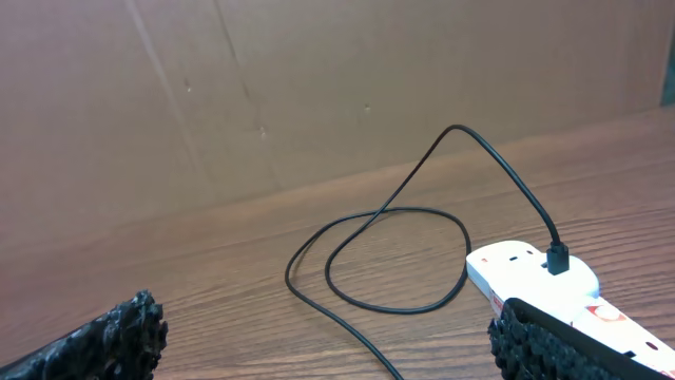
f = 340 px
Measured sideways from the fingers, the position of the power strip at (x=509, y=274) is 13 cm to the right.
Projected onto the approach axis, the distance from the fingertips to the power strip at (x=509, y=274) comes to 14 cm.
